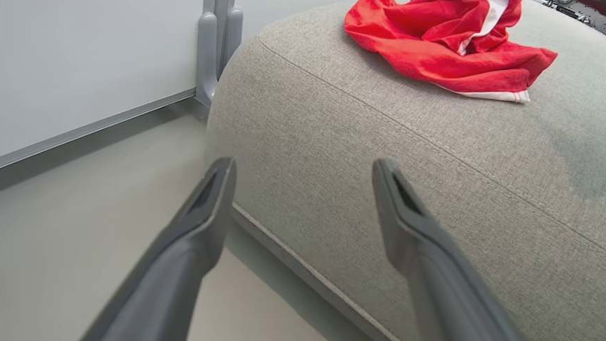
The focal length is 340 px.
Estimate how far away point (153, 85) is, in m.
0.621
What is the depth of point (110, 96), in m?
0.560
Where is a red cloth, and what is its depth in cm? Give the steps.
Location: (438, 36)
Edges: (345, 29), (520, 14)
Span in the image = √((520 - 345)² + (29 - 14)²) = 176 px
Real span ≈ 18.6 cm
Depth = focal length · real span / span in the image = 340 · 18.6 / 176 = 35.9 cm
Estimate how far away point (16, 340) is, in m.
0.374
